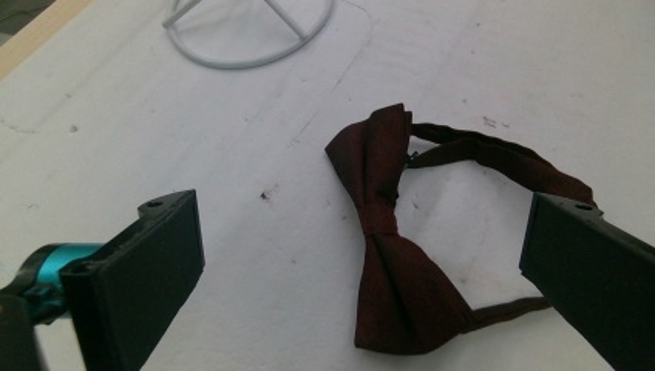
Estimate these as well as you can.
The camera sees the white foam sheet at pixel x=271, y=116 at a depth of 227 mm.
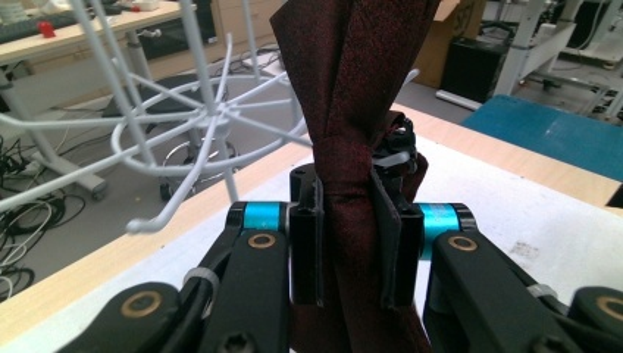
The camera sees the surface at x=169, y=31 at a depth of 2420 mm.
